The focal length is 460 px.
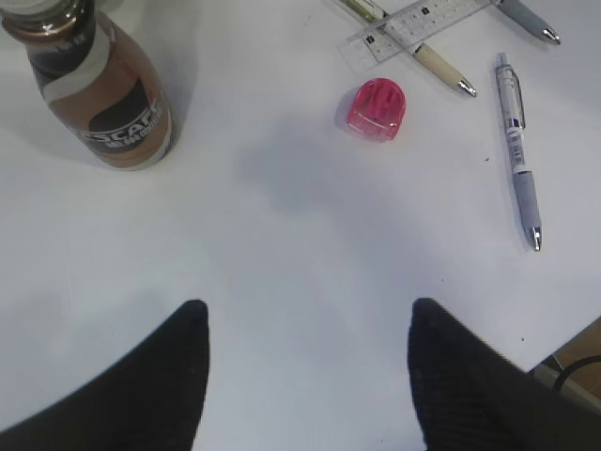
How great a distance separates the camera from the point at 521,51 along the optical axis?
356mm

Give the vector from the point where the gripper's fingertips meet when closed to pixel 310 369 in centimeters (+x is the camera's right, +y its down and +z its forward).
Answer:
(0.3, 6.9, 17.3)

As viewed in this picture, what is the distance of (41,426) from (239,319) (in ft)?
0.77

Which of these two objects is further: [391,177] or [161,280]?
[391,177]

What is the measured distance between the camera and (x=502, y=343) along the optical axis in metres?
0.31

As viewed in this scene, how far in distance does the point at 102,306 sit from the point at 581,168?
0.34 metres

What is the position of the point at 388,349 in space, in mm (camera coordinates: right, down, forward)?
(56, 90, 300)

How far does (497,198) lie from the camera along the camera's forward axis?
328 millimetres

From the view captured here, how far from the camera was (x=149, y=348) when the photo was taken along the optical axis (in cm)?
9.2

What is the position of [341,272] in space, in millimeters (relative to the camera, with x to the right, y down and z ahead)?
(27, 41, 308)

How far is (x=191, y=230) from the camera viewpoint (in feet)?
1.01

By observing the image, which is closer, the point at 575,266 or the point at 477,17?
the point at 575,266

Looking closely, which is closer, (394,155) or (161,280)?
(161,280)

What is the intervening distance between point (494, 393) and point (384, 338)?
0.760 ft

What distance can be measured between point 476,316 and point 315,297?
0.11m

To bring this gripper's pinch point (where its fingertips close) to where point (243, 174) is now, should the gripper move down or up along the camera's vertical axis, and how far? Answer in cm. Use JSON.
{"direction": "up", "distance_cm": 5.7}

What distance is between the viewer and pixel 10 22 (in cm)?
18.0

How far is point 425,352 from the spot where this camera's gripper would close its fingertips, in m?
0.03

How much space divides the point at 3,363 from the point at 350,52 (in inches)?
12.16

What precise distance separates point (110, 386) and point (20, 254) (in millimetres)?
262

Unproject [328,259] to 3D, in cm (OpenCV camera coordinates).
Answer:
(1.8, 3.3, 31.0)

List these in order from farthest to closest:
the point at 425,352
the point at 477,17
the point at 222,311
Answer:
the point at 477,17, the point at 222,311, the point at 425,352

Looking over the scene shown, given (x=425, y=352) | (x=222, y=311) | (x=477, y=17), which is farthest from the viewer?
(x=477, y=17)

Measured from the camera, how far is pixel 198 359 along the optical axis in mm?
108

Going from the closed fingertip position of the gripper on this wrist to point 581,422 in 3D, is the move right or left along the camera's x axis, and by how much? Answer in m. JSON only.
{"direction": "right", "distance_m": 0.039}

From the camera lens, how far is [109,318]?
292mm

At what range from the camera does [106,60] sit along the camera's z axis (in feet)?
0.70
